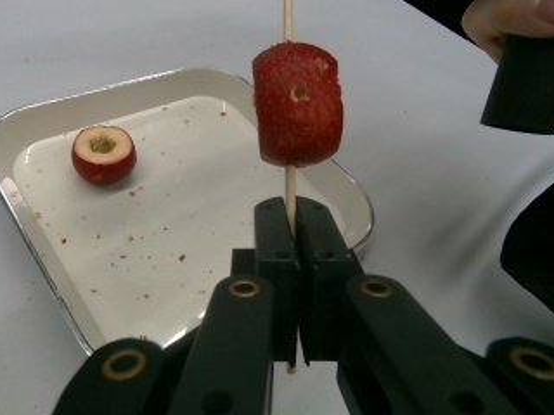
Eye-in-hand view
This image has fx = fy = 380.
From where the picture was taken, the white metal tray near (42,251) is about 145 mm away.
Looking through the camera, the spot at (364,287) is about 71 mm away.
The distance between the lens and the spot at (175,260) is 166 mm.
The straight-line distance between the spot at (236,284) and the white metal tray near (42,251) is 113 mm.
The distance between the lens and the spot at (483,376) is 52 mm.
The depth of the spot at (423,147) is 280 mm.
In this image, the depth of the spot at (277,377) is roughly 150 mm.
As the crow flies, the spot at (175,260) to the spot at (364,287) is 113 mm.
